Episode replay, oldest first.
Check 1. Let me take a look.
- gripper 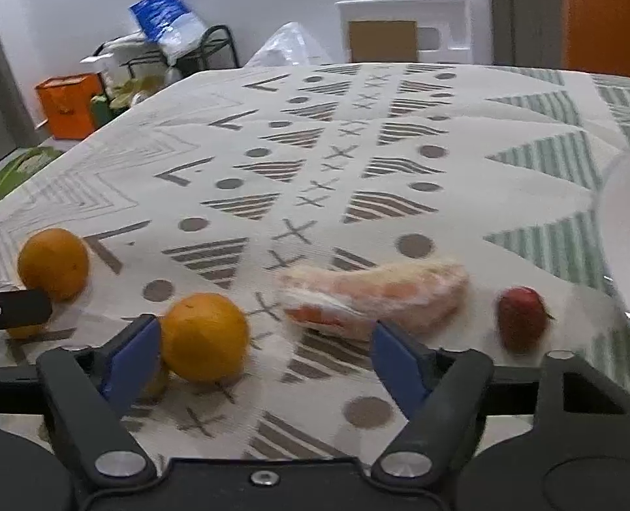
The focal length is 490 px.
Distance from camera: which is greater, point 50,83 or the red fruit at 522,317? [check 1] point 50,83
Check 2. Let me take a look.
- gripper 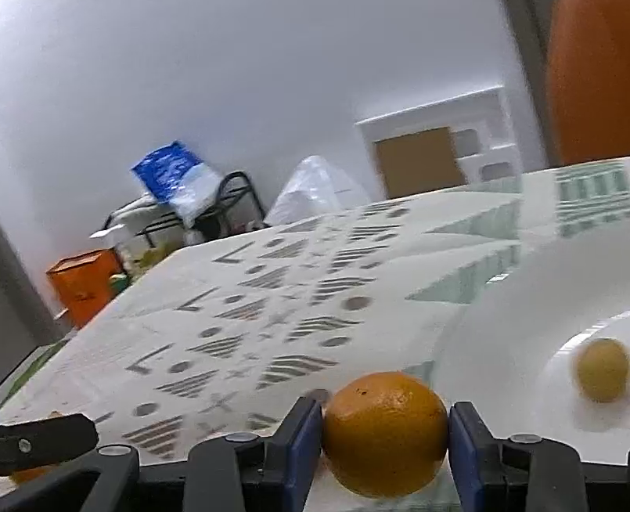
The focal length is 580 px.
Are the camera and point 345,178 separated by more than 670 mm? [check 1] No.
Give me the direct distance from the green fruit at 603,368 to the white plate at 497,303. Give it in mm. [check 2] 66
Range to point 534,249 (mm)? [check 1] 224
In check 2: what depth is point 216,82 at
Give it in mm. 1952
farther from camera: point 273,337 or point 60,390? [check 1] point 273,337
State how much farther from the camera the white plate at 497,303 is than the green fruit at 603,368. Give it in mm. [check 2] 53
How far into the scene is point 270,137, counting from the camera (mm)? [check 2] 1976
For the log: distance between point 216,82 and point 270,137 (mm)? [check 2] 275
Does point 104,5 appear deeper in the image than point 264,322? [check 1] Yes.
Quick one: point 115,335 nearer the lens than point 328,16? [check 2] Yes.
